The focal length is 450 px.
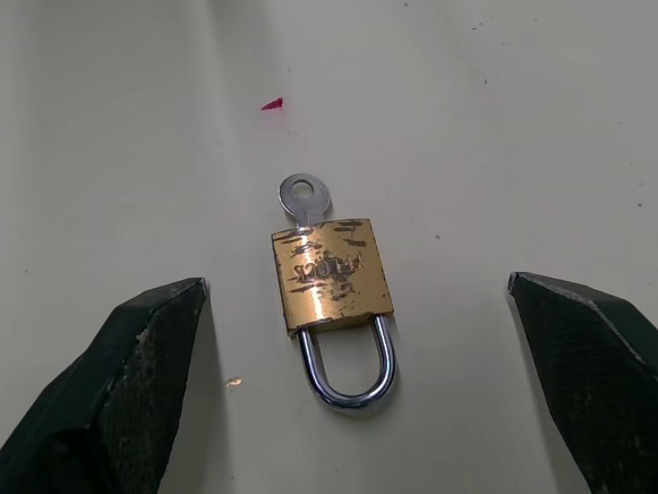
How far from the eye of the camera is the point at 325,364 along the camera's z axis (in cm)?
9.8

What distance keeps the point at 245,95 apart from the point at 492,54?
0.080 metres

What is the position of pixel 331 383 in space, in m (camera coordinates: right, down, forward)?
(0.000, 0.029, 0.096)

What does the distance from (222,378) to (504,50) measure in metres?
0.132

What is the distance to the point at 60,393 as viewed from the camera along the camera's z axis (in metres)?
0.059

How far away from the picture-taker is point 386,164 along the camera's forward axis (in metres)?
0.123

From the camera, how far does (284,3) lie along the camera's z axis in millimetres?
147

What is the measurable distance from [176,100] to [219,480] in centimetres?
10.1

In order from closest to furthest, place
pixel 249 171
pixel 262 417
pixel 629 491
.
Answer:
pixel 629 491
pixel 262 417
pixel 249 171

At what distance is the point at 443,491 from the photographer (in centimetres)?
9.0

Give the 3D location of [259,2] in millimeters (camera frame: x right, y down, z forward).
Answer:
(-23, -81, 147)

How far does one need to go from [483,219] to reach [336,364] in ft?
0.177

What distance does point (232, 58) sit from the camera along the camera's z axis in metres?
0.136

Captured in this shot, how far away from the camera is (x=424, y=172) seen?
0.402ft

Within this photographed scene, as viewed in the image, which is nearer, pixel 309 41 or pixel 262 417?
pixel 262 417

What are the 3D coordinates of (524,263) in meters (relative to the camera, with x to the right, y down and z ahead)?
(0.049, 0.004, 0.113)

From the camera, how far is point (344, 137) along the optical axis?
0.126 m

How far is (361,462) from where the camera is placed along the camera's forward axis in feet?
0.299

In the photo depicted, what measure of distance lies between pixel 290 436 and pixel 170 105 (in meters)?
0.095

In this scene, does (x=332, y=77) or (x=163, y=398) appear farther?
(x=332, y=77)

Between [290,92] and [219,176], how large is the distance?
0.035 metres

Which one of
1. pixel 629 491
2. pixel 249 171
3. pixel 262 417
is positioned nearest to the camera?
pixel 629 491

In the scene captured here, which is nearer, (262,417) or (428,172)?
(262,417)
